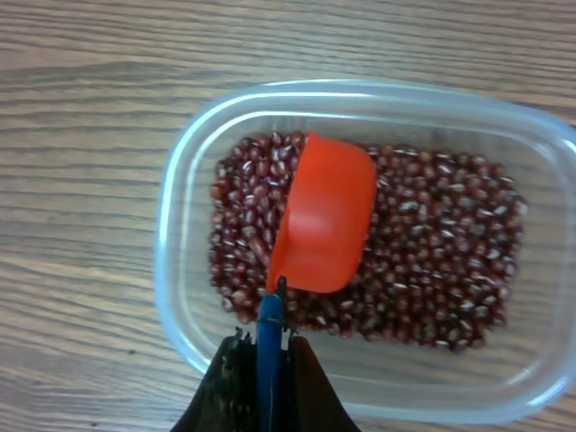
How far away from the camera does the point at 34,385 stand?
22.8 cm

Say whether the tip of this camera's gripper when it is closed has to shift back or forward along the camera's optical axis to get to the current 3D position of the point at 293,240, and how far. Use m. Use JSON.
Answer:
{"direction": "forward", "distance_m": 0.050}

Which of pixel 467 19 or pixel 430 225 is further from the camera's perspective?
pixel 467 19

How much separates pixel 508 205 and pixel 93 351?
0.231 meters

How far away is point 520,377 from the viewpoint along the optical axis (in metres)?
0.211

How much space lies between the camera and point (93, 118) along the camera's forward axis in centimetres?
21.6

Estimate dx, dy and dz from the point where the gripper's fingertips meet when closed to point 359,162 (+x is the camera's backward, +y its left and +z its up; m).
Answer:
(-0.060, -0.031, 0.056)

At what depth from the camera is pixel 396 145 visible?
0.178 meters

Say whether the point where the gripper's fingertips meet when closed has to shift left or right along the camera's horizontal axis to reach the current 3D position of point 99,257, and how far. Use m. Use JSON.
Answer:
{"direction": "left", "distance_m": 0.106}

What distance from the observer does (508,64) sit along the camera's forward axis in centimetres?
20.2

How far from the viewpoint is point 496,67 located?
0.202 m

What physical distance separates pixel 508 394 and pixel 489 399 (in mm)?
10

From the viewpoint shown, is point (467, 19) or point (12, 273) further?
point (12, 273)

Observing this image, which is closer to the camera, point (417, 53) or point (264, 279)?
point (264, 279)

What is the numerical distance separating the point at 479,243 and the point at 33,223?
237 millimetres

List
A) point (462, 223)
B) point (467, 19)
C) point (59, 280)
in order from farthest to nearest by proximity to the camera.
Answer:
point (59, 280) → point (467, 19) → point (462, 223)

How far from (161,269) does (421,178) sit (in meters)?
0.117

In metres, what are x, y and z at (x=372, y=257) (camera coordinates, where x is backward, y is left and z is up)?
(-0.181, -0.039, -0.019)

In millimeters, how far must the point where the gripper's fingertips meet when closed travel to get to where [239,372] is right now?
23

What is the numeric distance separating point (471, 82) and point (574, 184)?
74 millimetres

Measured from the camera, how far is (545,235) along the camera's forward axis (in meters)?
0.206

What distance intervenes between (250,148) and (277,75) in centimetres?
5.8

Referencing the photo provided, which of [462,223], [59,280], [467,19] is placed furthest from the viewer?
[59,280]

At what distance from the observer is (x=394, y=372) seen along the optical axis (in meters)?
0.215

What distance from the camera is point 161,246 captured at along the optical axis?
0.142 meters

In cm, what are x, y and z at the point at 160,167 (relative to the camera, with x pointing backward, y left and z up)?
(-21.5, 7.1, 2.7)

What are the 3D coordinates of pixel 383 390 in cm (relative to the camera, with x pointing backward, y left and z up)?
(-21.6, -5.3, -9.6)
